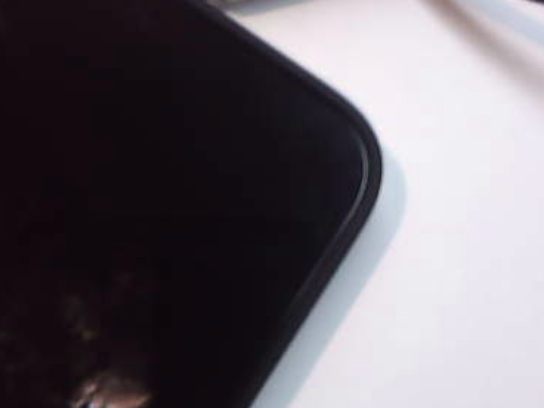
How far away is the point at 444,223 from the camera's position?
106 mm

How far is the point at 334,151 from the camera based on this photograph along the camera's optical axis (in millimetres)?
109

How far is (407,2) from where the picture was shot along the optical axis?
0.379ft

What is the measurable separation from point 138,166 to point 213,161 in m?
0.013

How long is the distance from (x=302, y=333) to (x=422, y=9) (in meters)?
0.057

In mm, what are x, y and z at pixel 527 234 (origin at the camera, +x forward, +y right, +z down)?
(103, 39, 5)

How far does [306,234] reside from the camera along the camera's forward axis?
10.7 centimetres

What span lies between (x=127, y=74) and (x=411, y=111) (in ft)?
0.156

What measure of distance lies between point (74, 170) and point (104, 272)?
0.059ft

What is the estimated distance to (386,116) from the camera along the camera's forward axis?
112mm

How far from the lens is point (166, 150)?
0.112 meters

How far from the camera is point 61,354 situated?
10.8 centimetres

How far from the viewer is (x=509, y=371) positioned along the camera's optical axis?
99mm

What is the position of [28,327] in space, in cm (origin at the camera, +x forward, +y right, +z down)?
(10.9, -4.0, 2.0)

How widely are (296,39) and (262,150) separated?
0.072ft

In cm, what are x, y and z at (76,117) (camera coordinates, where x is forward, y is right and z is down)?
(11.4, -3.3, -1.4)

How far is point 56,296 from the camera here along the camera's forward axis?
10.9 cm

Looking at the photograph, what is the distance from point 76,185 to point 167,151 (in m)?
0.016
